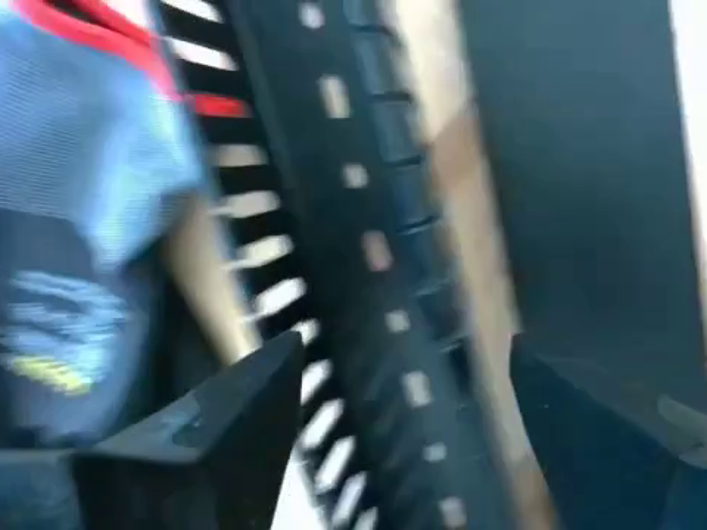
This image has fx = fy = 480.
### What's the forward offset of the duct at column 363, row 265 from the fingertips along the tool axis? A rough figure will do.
3 cm forward.

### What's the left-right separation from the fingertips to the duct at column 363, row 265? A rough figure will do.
From here, 1 cm left.

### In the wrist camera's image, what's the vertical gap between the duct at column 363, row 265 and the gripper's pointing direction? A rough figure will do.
Move 1 cm up.

